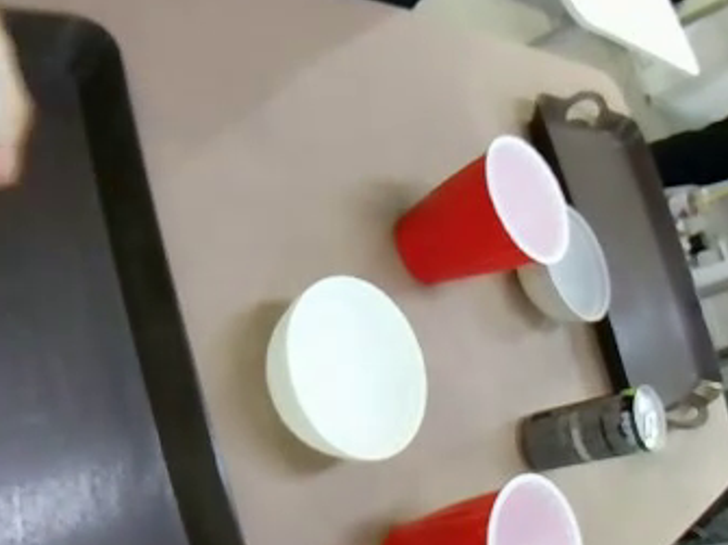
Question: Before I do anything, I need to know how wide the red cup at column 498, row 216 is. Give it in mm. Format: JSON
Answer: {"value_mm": 77}

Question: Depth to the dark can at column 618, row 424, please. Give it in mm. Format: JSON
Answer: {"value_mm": 583}

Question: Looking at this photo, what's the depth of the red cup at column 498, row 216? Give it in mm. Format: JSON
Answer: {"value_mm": 517}

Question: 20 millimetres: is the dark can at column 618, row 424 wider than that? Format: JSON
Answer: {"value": true}

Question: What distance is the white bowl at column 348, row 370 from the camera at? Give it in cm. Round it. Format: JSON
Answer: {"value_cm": 46}

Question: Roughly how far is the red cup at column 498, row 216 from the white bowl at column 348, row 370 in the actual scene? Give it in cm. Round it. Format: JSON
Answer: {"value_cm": 15}

